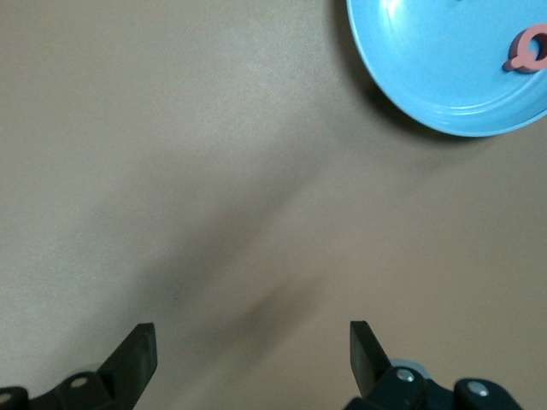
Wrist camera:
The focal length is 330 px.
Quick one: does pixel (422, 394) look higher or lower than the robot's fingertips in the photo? lower
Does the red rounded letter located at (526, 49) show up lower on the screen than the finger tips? no
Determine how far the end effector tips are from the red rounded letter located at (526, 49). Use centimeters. 27.1
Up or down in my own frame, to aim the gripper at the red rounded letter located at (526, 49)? up
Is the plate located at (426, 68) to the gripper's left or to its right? right
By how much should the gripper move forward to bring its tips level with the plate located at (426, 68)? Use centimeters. 9.3
